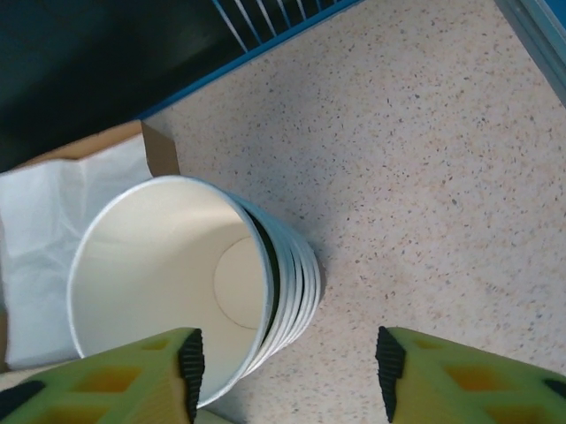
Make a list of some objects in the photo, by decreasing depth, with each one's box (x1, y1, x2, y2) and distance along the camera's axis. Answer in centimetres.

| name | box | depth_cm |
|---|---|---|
| blue wire rack | [135, 0, 362, 119] | 38.1 |
| white tissue paper | [0, 134, 151, 369] | 36.3 |
| brown cardboard box | [0, 120, 180, 359] | 35.5 |

